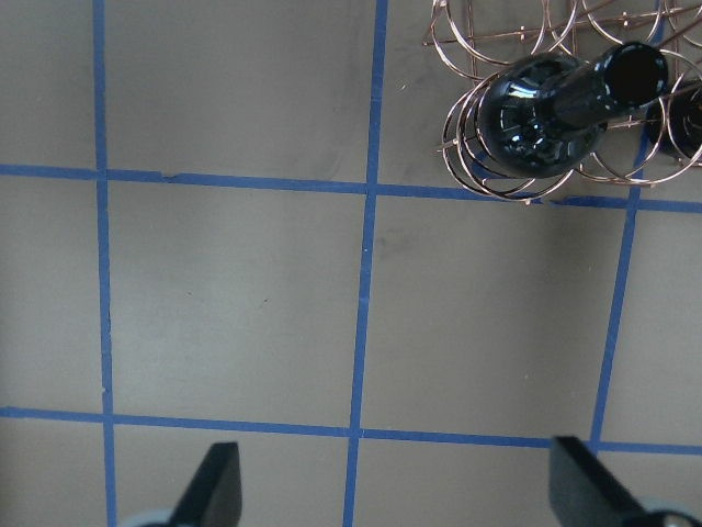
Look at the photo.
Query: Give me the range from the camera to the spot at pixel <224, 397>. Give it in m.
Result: 0.499
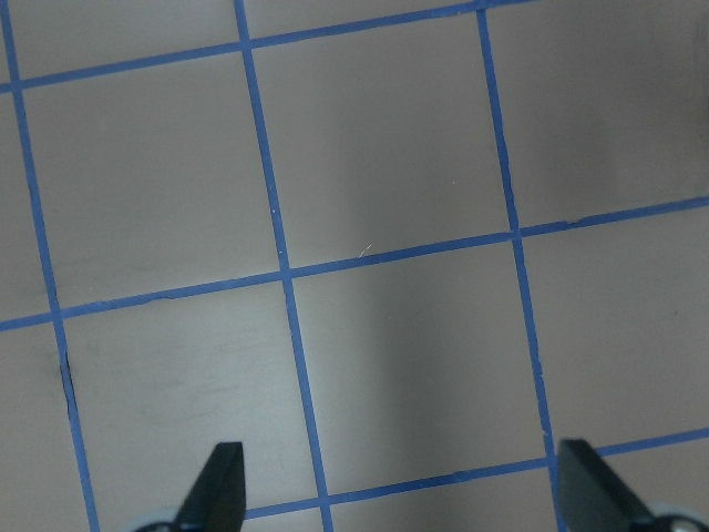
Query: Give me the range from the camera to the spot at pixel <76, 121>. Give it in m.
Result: 0.526
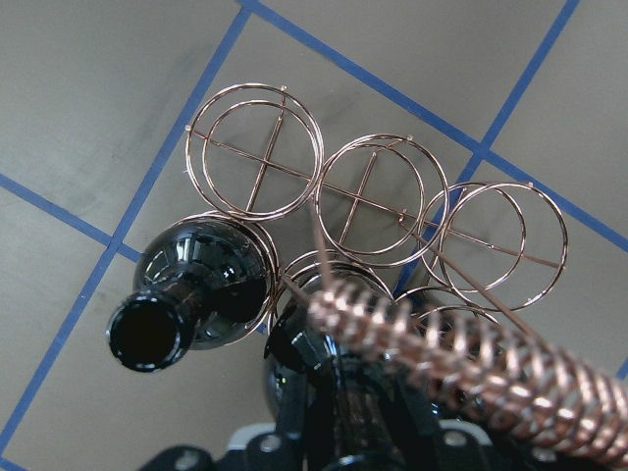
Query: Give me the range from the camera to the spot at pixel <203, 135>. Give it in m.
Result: 0.392
